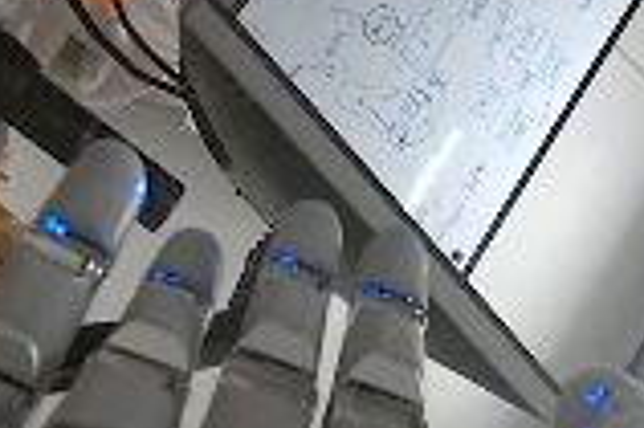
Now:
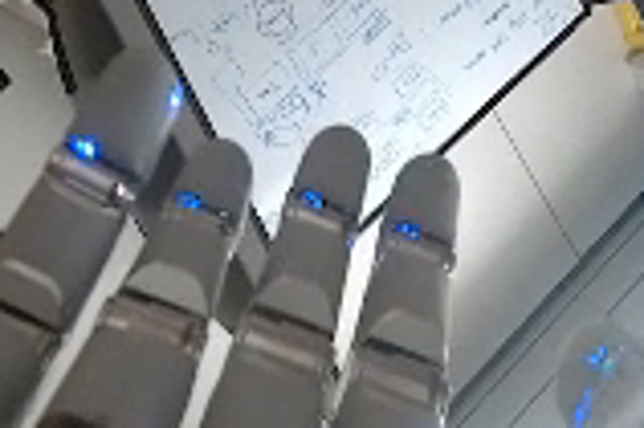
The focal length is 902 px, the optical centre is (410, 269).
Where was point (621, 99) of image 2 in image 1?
out of view
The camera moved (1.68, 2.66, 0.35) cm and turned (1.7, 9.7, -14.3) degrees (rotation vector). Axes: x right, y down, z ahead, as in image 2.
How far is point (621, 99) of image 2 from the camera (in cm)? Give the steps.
Match in image 1: out of view, so can't triangulate
Depth: about 274.9 cm
